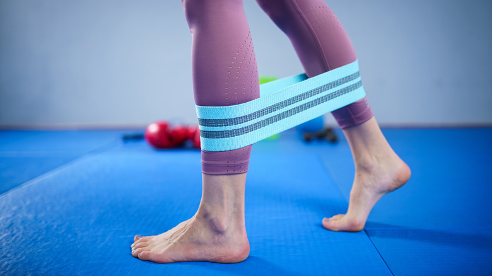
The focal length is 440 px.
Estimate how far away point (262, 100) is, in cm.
87.6
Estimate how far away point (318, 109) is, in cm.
95.9
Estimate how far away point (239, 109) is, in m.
0.853
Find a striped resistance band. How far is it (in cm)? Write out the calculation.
Pixel: (278, 108)
Endpoints: (200, 137), (360, 78)
Size in pixels = sqrt((360 - 200)^2 + (137 - 78)^2) = 171 px
Real size ≈ 35.0 cm
Depth = focal length * real size / size in pixels = 440 * 35.0 / 171 = 90.1 cm
